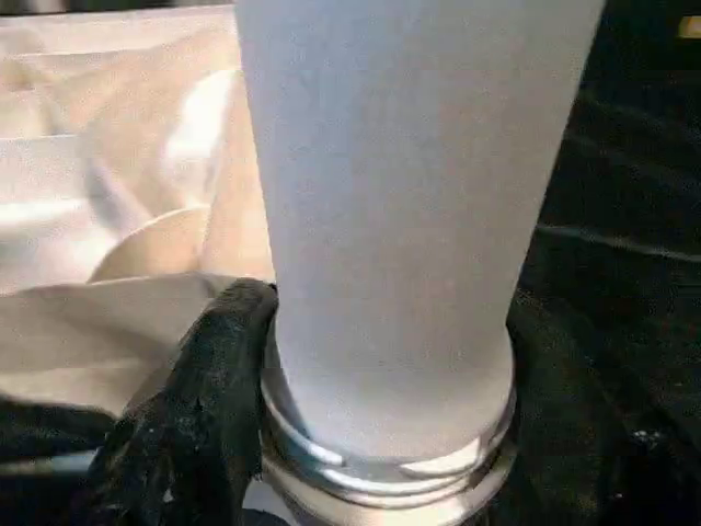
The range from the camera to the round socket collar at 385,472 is 7.4 cm.
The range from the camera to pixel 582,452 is 6.6 cm.
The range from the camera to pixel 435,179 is 5.1 cm.
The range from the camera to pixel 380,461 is 7.4 cm.
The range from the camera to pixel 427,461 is 7.4 cm.
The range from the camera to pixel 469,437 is 7.5 cm.
